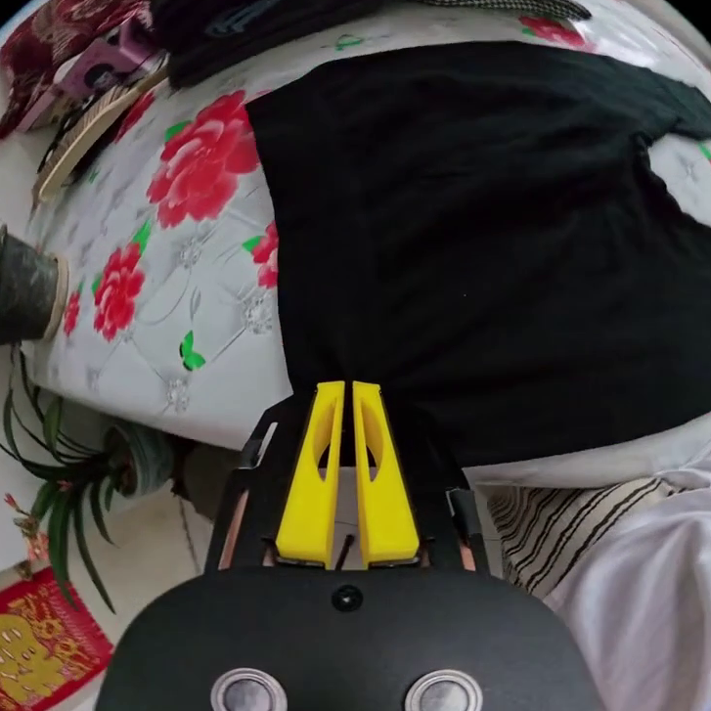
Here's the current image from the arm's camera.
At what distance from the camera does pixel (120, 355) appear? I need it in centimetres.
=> Approximately 28.9 centimetres.
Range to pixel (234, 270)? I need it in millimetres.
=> Estimated at 251 millimetres.
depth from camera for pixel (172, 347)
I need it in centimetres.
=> Approximately 26.4 centimetres.
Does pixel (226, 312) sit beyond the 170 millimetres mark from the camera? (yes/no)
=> Yes.
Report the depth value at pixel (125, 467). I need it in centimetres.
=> Approximately 70.1 centimetres.
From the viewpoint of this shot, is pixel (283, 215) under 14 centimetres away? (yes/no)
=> No.
